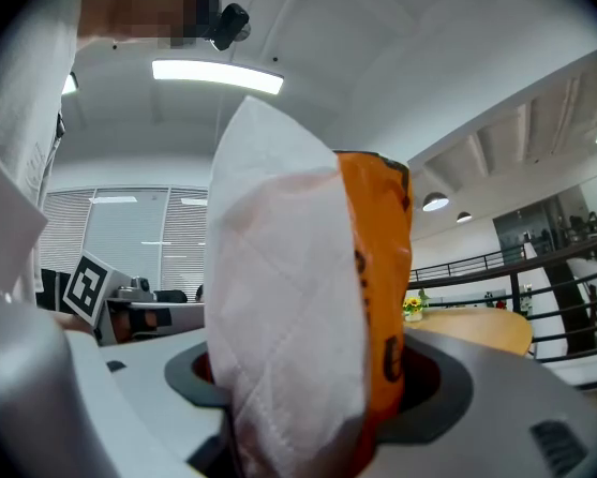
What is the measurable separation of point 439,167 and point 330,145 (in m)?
3.460

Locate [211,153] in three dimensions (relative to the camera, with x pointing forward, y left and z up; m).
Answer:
(2.083, 1.272, 1.241)

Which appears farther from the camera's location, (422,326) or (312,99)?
(312,99)

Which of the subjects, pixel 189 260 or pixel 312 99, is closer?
pixel 189 260

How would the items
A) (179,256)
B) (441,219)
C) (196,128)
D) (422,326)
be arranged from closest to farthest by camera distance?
(422,326)
(179,256)
(196,128)
(441,219)

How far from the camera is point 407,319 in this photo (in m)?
0.899

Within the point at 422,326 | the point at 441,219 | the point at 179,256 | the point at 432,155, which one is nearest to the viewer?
the point at 422,326

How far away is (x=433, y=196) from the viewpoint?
225.1cm

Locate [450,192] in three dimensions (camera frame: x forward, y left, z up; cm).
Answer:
(405.2, -509.5, 165.2)

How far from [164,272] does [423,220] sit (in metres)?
7.257

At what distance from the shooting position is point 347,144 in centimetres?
211.5

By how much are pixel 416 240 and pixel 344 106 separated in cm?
564.4

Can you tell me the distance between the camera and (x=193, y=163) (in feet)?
6.385

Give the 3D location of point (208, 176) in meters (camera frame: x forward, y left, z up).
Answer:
(1.973, 1.212, 0.843)

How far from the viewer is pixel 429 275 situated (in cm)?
498.7

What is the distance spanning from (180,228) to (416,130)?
2664mm

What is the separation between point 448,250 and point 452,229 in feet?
2.395

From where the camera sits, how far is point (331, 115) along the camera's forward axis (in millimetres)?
2215

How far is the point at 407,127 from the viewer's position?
1238mm

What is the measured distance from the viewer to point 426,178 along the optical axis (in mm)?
3812

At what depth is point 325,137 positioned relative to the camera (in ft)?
8.576

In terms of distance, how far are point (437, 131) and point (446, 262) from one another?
549.8 centimetres

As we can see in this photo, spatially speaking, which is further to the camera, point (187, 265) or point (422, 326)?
point (187, 265)
